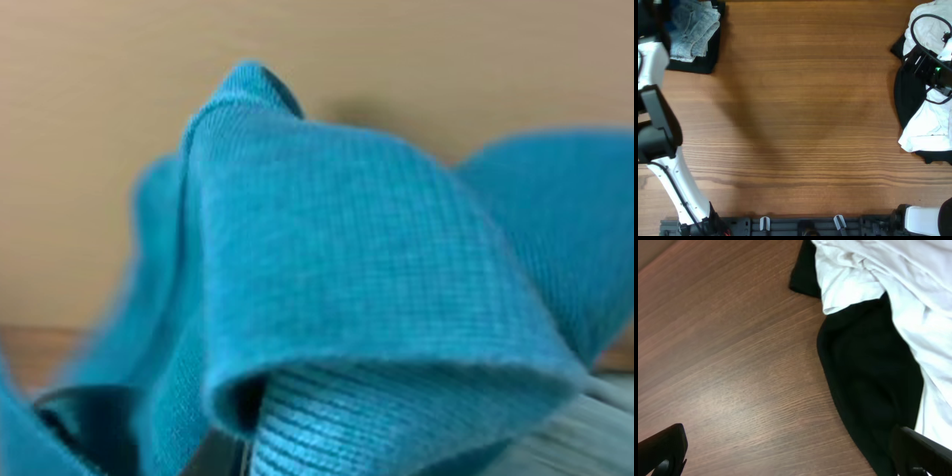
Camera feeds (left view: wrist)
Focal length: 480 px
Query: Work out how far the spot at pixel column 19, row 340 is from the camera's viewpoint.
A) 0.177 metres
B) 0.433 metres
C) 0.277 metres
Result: B)
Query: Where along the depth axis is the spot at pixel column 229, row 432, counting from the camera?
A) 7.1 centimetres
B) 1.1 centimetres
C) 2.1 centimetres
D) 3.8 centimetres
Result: A)
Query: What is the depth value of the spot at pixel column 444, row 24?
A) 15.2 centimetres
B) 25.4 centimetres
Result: A)
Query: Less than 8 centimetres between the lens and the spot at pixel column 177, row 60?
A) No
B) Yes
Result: A)
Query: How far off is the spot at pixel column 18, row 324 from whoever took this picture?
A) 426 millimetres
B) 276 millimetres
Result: A)
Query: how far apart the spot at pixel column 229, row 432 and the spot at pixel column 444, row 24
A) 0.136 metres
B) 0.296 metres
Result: A)
